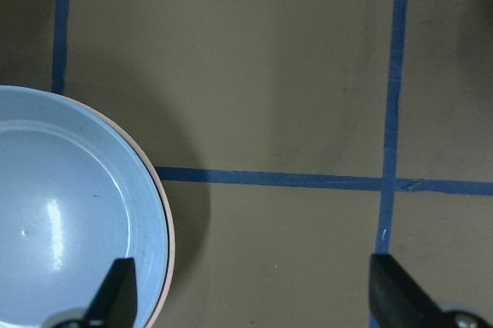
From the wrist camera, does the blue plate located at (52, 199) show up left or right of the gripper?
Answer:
left
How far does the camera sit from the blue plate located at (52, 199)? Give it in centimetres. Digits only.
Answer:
28.3
